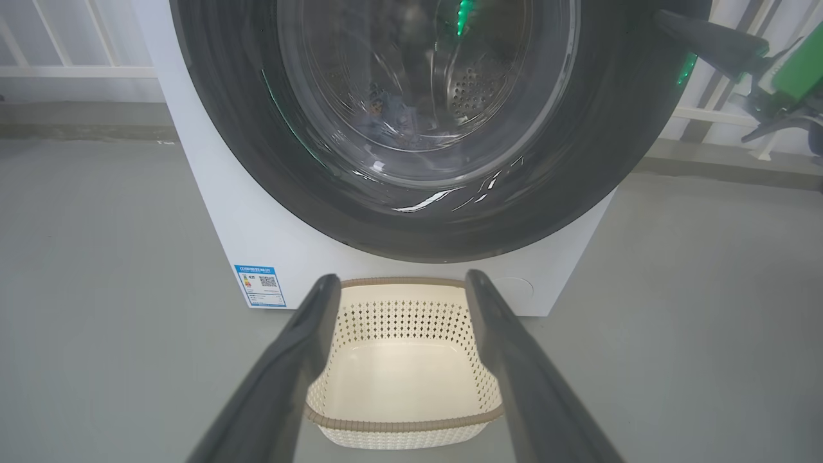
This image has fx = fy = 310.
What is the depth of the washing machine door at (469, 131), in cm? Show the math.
True size ~ 47.2 cm
Opposite edges: (218, 131), (660, 131)
Size in pixels = 660 - 218 = 442 px
Depth = focal length * true size / size in pixels = 310 * 47.2 / 442 = 33.1 cm
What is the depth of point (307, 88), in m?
0.357
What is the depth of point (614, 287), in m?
0.695
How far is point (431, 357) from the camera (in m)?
0.535
